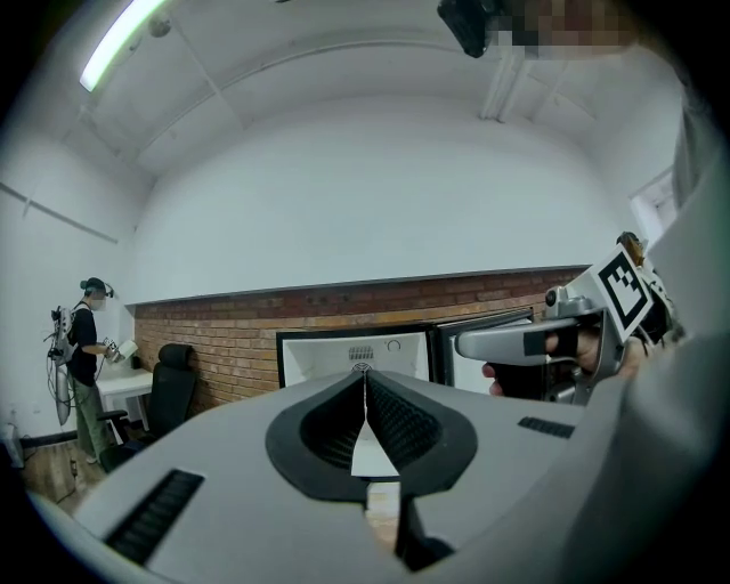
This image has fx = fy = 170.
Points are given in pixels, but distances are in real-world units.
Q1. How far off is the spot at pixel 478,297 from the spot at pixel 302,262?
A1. 900 millimetres

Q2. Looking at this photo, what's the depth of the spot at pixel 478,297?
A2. 809 millimetres

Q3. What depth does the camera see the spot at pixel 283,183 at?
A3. 858 millimetres

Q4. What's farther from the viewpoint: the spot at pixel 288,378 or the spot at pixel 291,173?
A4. the spot at pixel 291,173

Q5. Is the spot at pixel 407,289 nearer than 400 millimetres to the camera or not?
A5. no

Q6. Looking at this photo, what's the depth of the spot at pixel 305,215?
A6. 804 millimetres

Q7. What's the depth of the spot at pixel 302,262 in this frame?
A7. 761 millimetres

